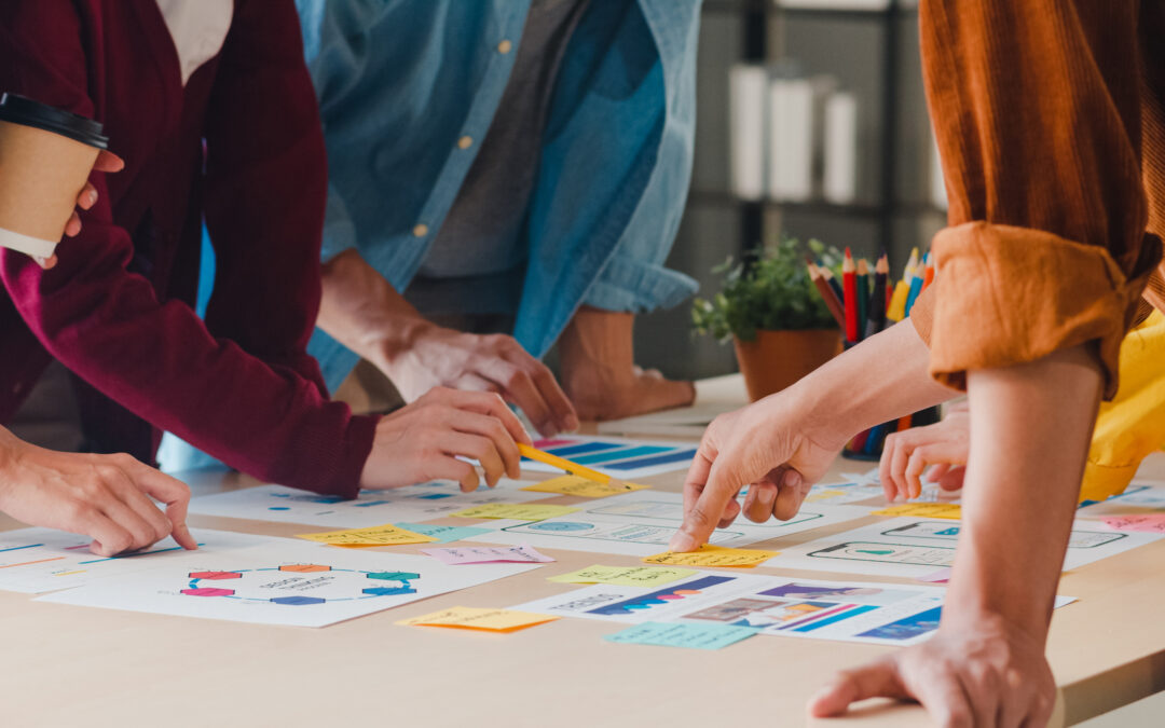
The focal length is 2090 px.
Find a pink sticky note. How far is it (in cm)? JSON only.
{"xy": [489, 554], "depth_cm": 128.0}
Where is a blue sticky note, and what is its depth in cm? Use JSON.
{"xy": [683, 635], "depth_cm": 110.6}
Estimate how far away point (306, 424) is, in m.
1.496
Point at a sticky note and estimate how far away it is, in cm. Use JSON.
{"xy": [480, 619], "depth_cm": 114.2}
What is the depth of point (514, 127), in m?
2.006
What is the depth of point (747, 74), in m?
4.022
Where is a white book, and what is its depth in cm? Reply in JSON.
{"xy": [747, 129], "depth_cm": 401.6}
